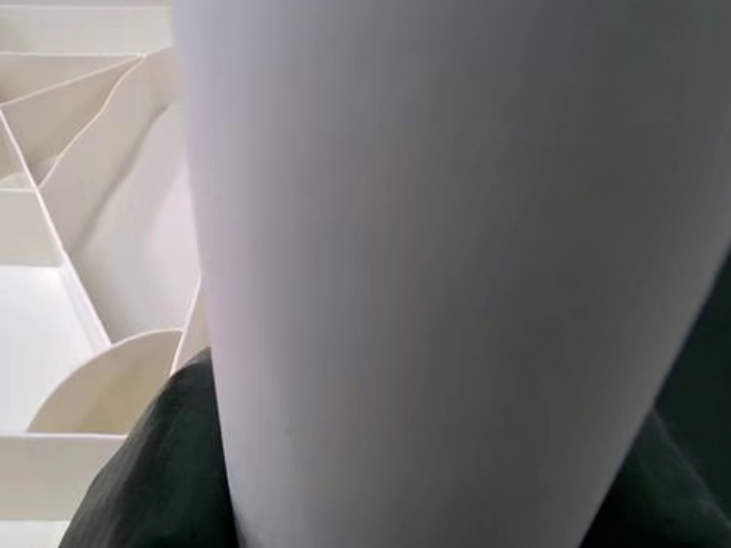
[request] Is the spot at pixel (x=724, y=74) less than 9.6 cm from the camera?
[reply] Yes.
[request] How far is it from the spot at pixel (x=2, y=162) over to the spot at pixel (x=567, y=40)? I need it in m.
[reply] I'd say 0.272 m.
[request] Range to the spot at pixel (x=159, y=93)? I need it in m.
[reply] 0.331 m.
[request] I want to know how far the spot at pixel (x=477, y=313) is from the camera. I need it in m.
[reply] It's 0.051 m away.
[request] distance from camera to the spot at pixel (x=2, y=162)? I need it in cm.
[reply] Roughly 25.3 cm.
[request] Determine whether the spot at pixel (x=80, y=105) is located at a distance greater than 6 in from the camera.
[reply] Yes.
